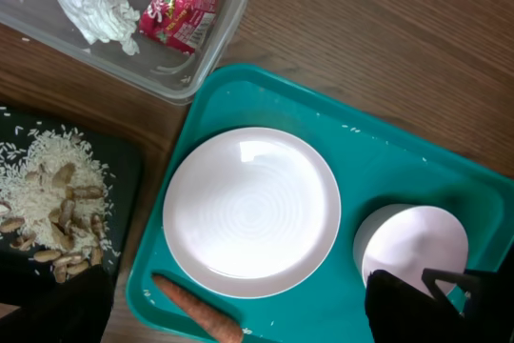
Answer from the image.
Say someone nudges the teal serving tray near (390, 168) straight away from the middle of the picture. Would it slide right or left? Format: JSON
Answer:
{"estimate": "right"}
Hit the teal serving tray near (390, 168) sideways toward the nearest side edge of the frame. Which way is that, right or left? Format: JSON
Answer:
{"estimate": "right"}
